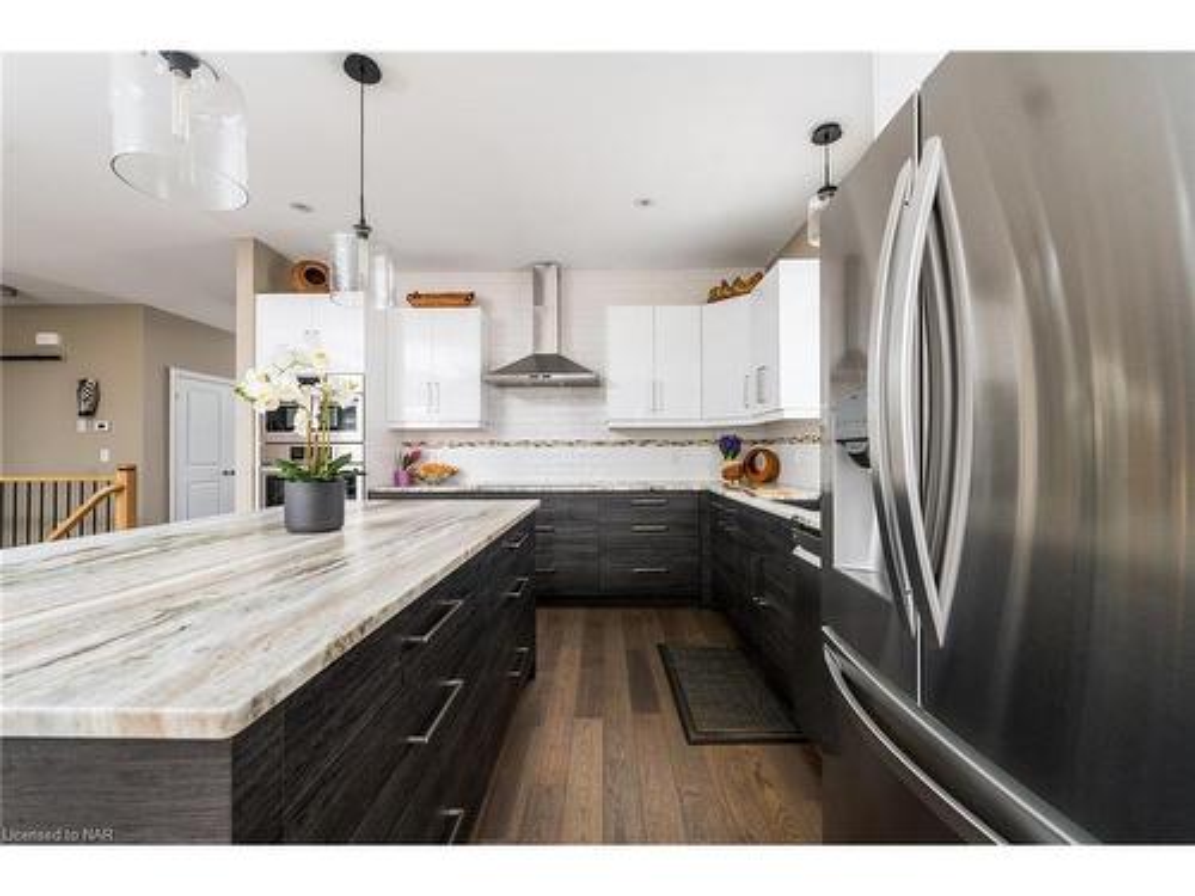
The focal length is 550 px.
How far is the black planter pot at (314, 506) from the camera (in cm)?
153.4
